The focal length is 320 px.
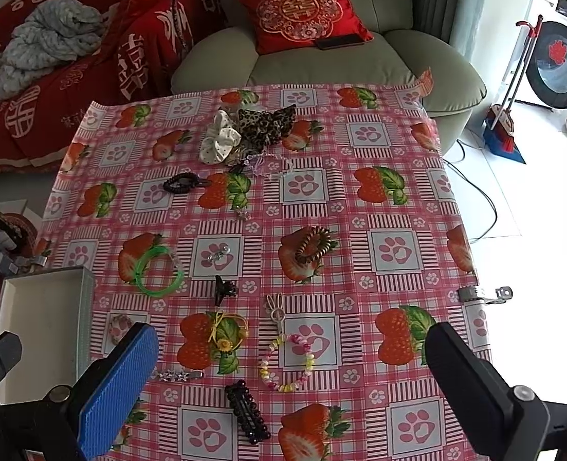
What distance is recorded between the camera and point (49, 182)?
1298mm

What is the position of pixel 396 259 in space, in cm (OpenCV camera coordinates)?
(15.8, 4.0, 42.5)

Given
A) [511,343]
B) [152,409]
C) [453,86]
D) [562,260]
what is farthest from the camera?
[562,260]

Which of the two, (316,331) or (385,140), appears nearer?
(316,331)

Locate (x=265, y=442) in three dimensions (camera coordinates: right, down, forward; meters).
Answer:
(-0.022, 0.248, 0.310)

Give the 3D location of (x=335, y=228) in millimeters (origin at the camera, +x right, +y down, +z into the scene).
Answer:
(75, -3, 455)

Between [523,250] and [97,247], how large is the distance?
4.561 feet

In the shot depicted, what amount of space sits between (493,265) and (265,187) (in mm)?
969

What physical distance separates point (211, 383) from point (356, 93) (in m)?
0.61

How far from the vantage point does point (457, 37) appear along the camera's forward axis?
0.91 metres

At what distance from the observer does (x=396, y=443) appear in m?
0.30

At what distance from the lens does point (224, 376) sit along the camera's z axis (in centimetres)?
35.6

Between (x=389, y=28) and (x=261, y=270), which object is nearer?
(x=261, y=270)

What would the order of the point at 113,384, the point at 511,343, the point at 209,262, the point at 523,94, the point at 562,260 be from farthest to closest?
the point at 523,94, the point at 562,260, the point at 511,343, the point at 209,262, the point at 113,384

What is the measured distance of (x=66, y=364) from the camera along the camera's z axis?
1.164 feet

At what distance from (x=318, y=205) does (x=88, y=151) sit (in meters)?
0.53

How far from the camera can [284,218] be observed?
0.47 metres

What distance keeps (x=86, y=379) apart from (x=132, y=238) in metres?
0.44

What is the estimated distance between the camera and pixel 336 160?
526 millimetres

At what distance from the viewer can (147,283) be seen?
1.406ft

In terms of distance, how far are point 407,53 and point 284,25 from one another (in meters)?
0.44

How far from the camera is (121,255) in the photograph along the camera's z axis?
45.5 cm

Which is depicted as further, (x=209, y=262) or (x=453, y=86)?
(x=453, y=86)
